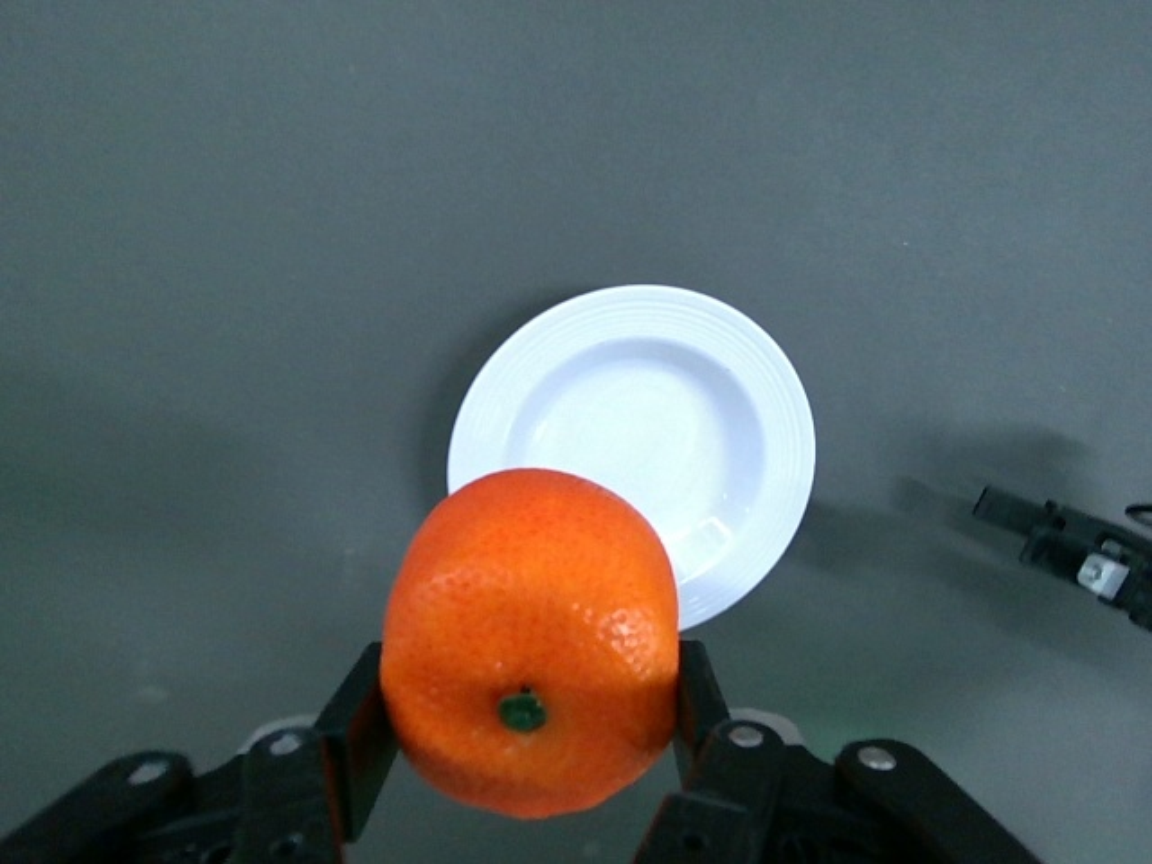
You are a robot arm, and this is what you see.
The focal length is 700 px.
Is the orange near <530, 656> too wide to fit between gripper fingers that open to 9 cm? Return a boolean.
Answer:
false
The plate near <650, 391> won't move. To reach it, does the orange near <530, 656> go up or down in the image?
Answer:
up
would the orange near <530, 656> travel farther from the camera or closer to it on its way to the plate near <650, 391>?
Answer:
farther
